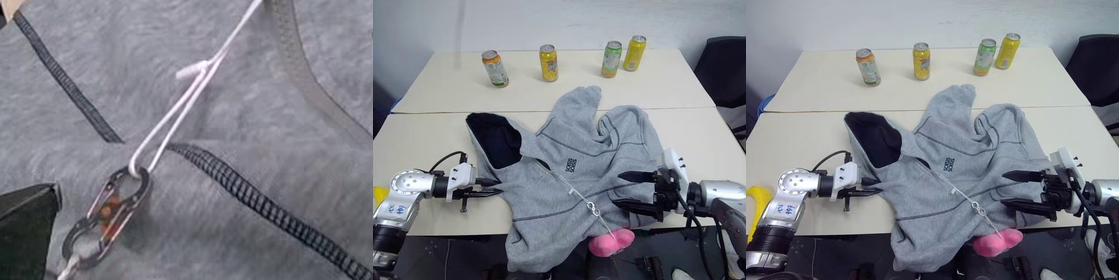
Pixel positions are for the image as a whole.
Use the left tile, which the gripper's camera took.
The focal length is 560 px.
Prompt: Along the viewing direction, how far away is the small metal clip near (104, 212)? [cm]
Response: 14.5

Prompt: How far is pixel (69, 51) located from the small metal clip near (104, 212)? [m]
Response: 0.097

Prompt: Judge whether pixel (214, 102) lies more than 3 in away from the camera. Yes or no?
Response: Yes

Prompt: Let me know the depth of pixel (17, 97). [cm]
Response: 21.5

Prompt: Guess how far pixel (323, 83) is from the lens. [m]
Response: 0.173

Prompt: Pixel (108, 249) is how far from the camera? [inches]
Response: 5.5

